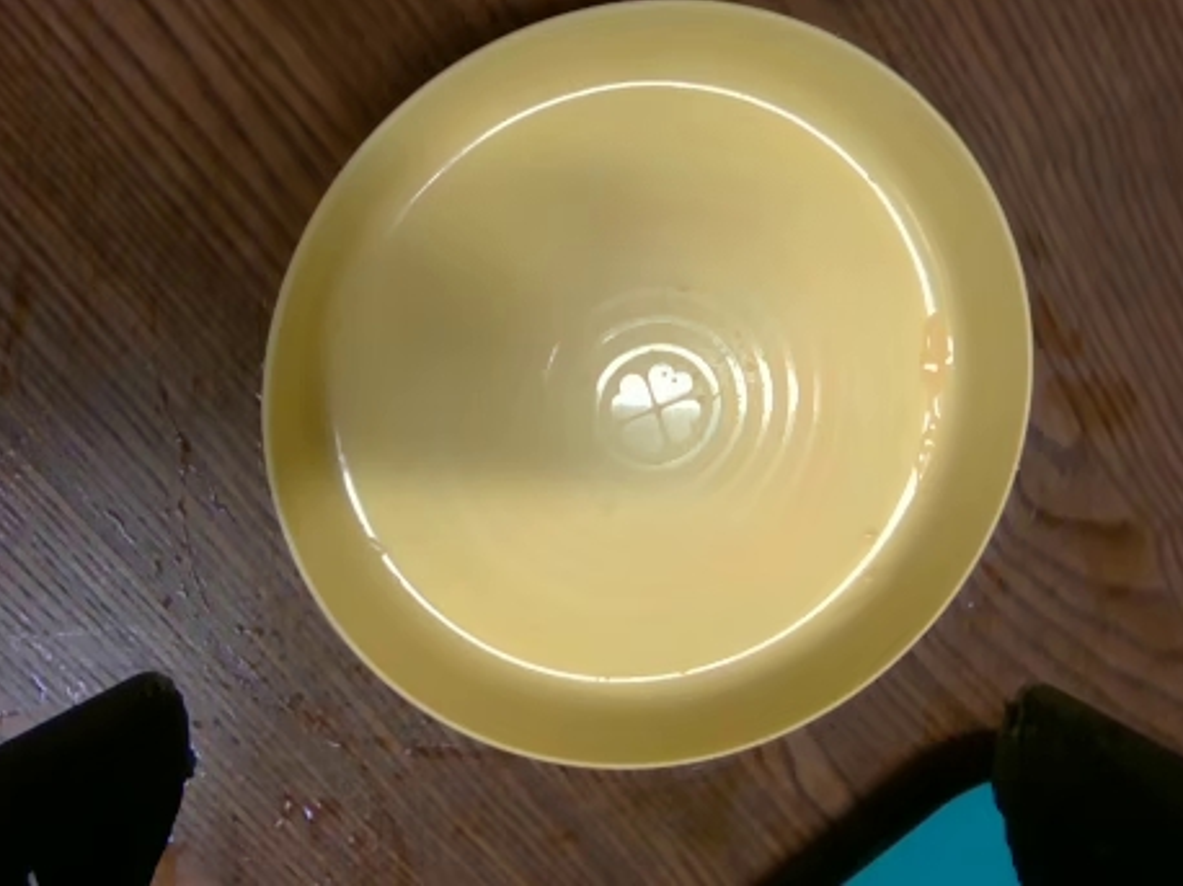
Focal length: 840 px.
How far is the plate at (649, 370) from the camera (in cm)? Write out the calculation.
Actual span ≈ 18.8 cm
Edges: (264, 383), (1029, 383)
Span in the image = 1029 - 264 = 765 px
Distance from the camera = focal length * actual span / span in the image = 840 * 18.8 / 765 = 20.6 cm
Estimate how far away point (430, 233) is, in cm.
20.0
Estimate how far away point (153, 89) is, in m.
0.189
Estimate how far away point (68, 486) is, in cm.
20.6
